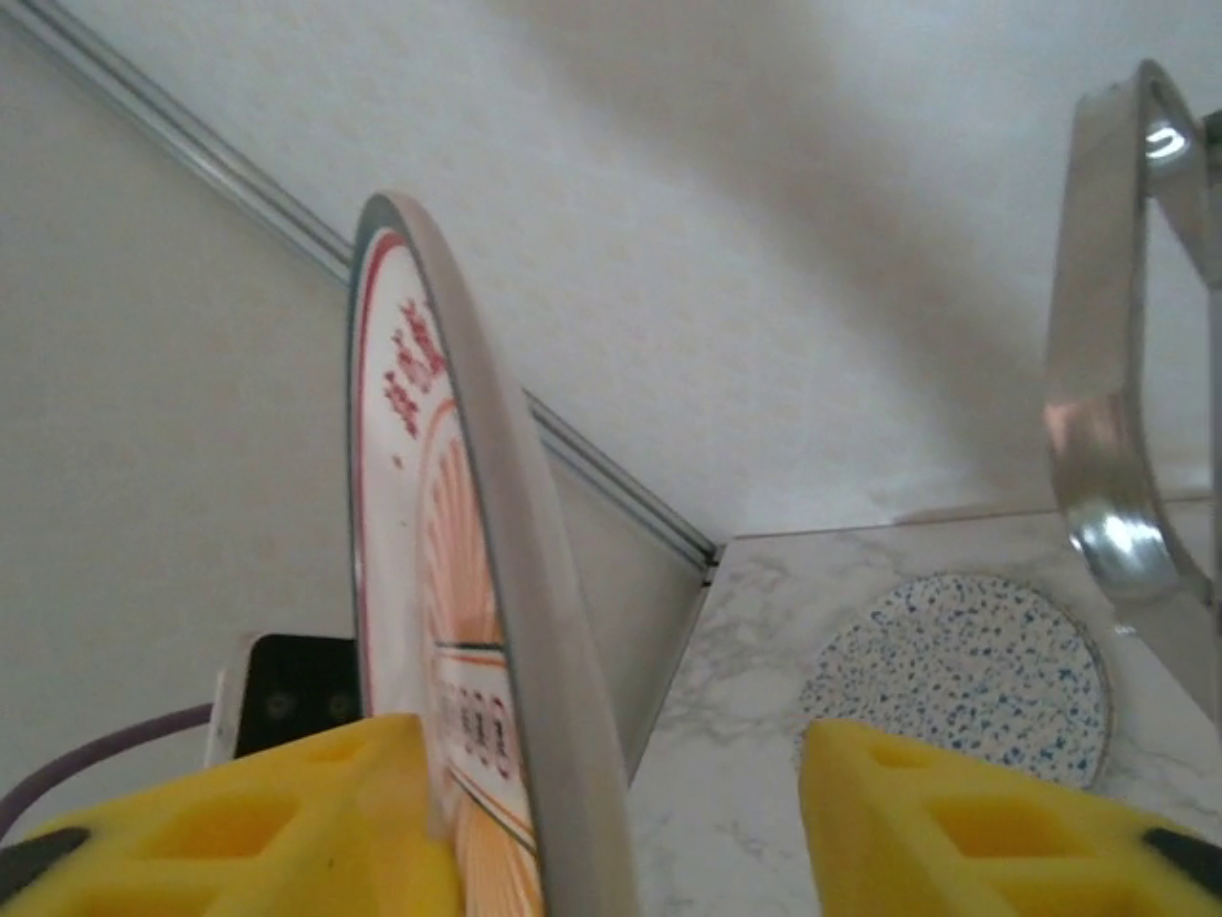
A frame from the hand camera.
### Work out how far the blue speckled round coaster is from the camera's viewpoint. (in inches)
It's about 23.0 inches away.

